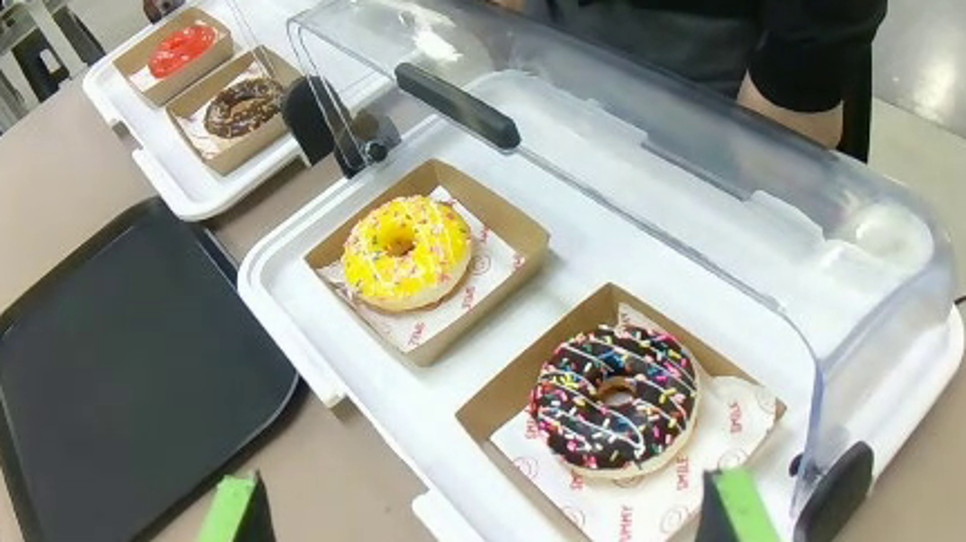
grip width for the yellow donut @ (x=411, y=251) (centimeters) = 8.6
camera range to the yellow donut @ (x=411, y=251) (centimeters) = 56.2
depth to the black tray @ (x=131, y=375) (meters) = 0.668
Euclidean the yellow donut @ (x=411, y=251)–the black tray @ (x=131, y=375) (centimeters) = 28.9
